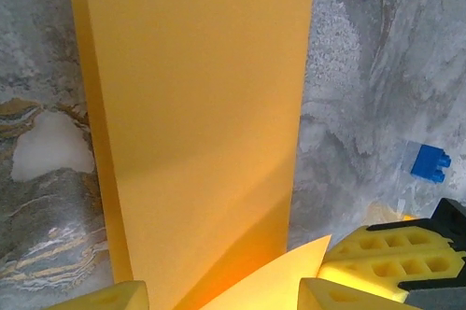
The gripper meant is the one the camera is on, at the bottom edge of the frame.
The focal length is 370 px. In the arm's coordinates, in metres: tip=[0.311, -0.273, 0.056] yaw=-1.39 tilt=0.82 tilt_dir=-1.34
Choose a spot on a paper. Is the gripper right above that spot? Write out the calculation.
Paper: at (193, 74)
Where the gripper would land: (143, 244)
Gap right in the image ≈ 0.023 m
Gap up in the image ≈ 0.050 m
Image right, in the arm's axes = (cos(yaw), sin(yaw)) = (cos(-1.39), sin(-1.39)) = (0.180, -0.984)
Image up, in the arm's axes = (-sin(yaw), cos(yaw)) = (0.984, 0.180)
Move = gap right × image right + gap up × image up = 0.023 × (0.180, -0.984) + 0.050 × (0.984, 0.180) = (0.053, -0.014) m
Target = tip + move = (0.311, -0.273) + (0.053, -0.014) = (0.364, -0.287) m
Distance to move = √(0.053² + (-0.014)²) = 0.055 m
Lined up (within 0.02 m)? 0.055 ≥ 0.02, so no
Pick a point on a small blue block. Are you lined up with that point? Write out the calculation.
Small blue block: at (431, 160)
Where the gripper would land: (143, 244)
Gap right in the image ≈ 0.320 m
Gap up in the image ≈ -0.071 m (measured parallel to the ground, though from here the point appears above the landing spot)
Image right, in the arm's axes = (cos(yaw), sin(yaw)) = (cos(-1.39), sin(-1.39)) = (0.180, -0.984)
Image up, in the arm's axes = (-sin(yaw), cos(yaw)) = (0.984, 0.180)
Move = gap right × image right + gap up × image up = 0.320 × (0.180, -0.984) + (-0.071) × (0.984, 0.180) = (-0.012, -0.328) m
Target = tip + move = (0.311, -0.273) + (-0.012, -0.328) = (0.299, -0.601) m
Distance to move = √((-0.012)² + (-0.328)²) = 0.328 m
Lined up (within 0.02 m)? 0.328 ≥ 0.02, so no
